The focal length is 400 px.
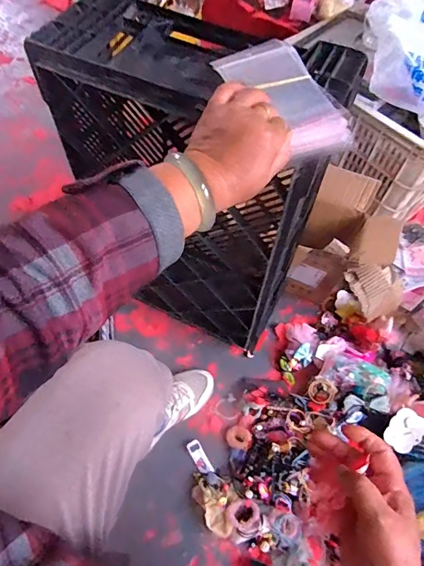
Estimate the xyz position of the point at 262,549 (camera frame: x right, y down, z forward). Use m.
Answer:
(0.094, 0.499, 0.730)

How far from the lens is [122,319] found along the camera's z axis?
97.0cm

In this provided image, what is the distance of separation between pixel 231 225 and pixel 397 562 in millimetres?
446

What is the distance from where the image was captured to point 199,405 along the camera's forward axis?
0.854 metres

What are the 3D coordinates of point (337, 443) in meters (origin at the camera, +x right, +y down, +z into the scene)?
(0.122, 0.156, 0.386)

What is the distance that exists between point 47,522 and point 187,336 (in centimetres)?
59.8

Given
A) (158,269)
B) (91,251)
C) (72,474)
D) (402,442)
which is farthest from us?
(402,442)

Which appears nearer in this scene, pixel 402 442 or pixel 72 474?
pixel 72 474

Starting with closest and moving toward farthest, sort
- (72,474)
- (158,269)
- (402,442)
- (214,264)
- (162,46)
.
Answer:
(158,269) → (72,474) → (162,46) → (214,264) → (402,442)

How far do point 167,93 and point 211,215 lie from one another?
20.9cm

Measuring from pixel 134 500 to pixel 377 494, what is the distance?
60.1cm

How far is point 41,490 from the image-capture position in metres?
0.388

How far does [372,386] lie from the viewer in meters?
0.859

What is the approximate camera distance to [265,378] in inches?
35.91

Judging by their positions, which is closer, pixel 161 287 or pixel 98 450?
pixel 98 450

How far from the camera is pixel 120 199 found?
32.2 cm

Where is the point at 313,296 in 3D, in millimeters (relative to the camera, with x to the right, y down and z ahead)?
(250, 36, 999)

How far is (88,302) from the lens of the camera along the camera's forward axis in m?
0.308

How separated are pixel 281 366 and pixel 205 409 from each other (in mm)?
204

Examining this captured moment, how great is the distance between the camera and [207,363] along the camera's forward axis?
0.931 meters

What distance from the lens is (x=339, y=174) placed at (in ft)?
3.042

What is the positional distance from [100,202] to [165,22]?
0.372 metres
